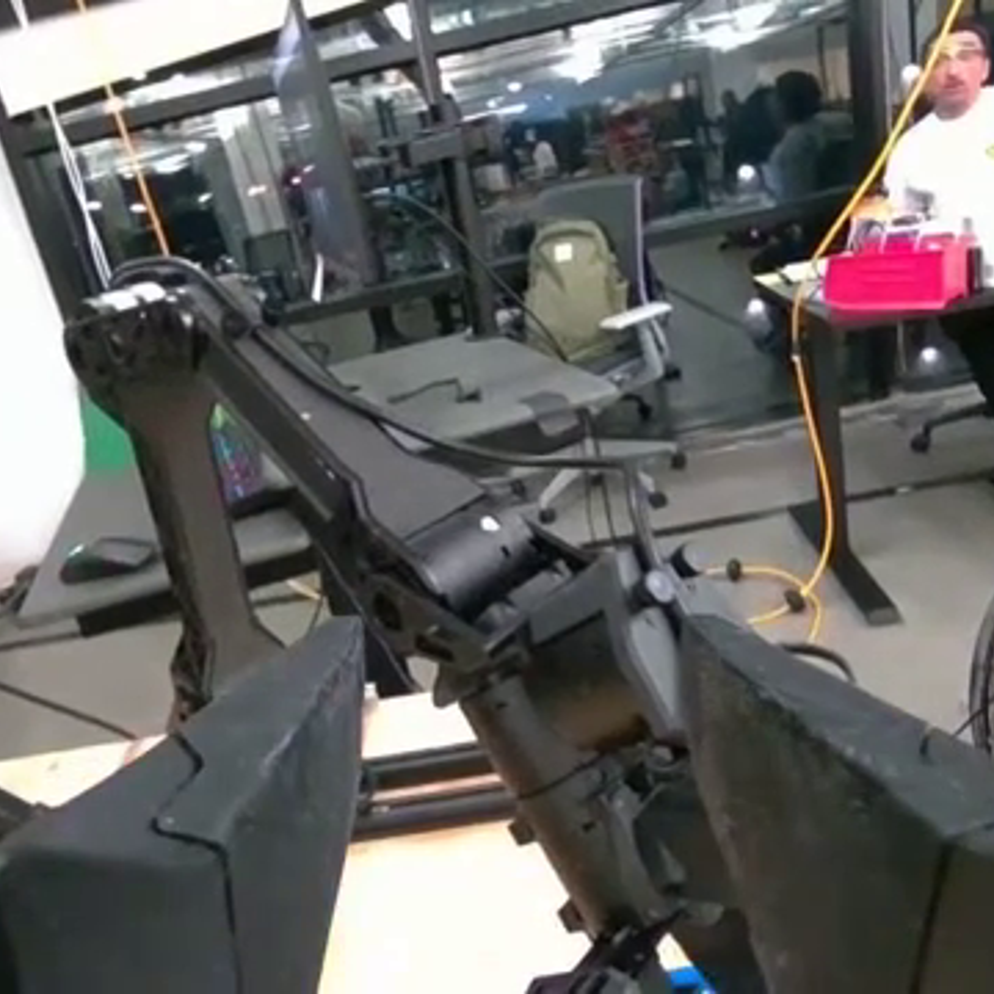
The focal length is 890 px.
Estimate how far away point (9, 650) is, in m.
3.236
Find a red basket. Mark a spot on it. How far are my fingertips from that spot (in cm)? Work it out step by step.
Where the fingertips would meet: pixel (537, 648), depth ≈ 10.9 cm
Red basket: pixel (904, 274), depth ≈ 210.2 cm
Forward = object depth - fingertip depth = 210.2 - 10.9 = 199.3 cm
Right of the fingertips ≈ 106.7 cm
Down from the fingertips ≈ -54.7 cm
Total distance = sqrt(forward^2 + right^2 + down^2) = sqrt(199.3^2 + 106.7^2 + (-54.7)^2) = 232.6 cm
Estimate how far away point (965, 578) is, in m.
2.507
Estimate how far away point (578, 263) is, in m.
3.275
